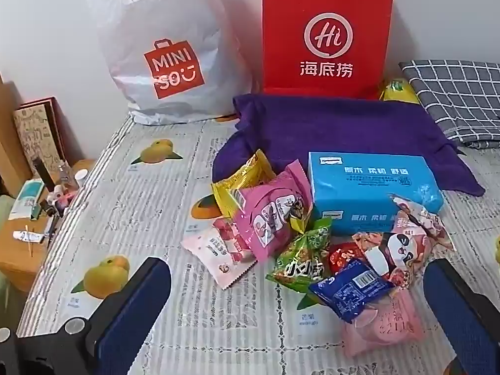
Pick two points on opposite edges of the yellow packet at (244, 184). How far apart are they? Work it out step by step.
True size ≈ 7.9 cm
Endpoints: (217, 204), (270, 165)
Size in the image = √((270 − 217)² + (204 − 165)²) = 66 px
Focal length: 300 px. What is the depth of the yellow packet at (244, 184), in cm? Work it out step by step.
Distance from the camera = focal length × true size / size in the image = 300 × 7.9 / 66 = 35.9 cm
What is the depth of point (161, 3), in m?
0.37
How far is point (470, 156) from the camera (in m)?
0.49
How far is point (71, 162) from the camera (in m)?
0.70
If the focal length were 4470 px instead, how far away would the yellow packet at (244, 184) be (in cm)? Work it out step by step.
Distance from the camera = focal length × true size / size in the image = 4470 × 7.9 / 66 = 535.0 cm
